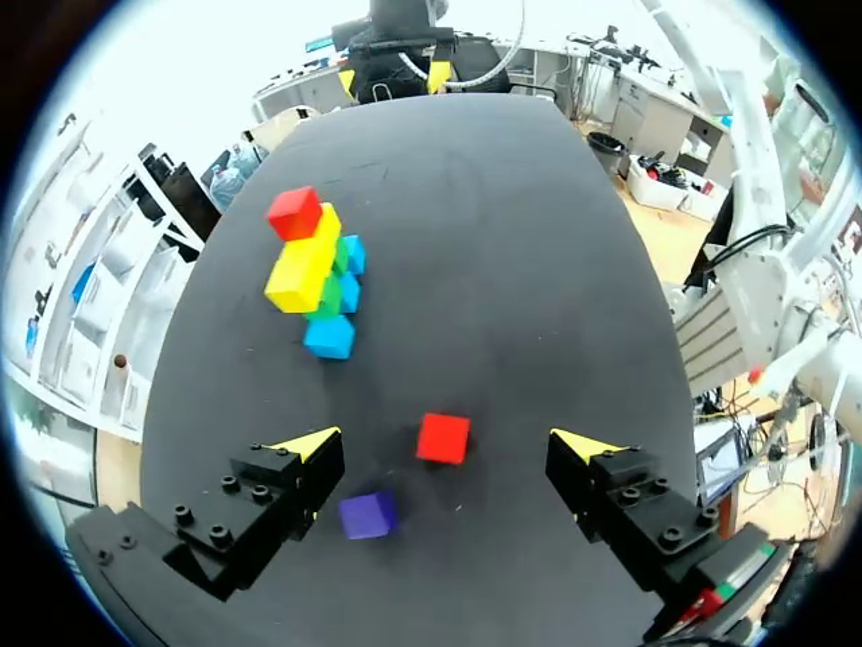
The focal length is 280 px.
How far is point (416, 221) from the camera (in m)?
0.31
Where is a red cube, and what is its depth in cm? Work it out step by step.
Pixel: (445, 432)
Opposite edges: (419, 434), (467, 442)
Size in pixels = sqrt((467 - 419)^2 + (442 - 434)^2) = 49 px
Actual size: about 3.2 cm
Depth = focal length * actual size / size in pixels = 280 * 3.2 / 49 = 18.3 cm
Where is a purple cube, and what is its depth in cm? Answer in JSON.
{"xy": [369, 515], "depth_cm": 15.6}
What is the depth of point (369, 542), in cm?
17.0
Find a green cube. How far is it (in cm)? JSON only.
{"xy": [330, 299], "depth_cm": 21.4}
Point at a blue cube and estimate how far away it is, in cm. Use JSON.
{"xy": [327, 340], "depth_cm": 21.9}
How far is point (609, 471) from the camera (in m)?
0.06
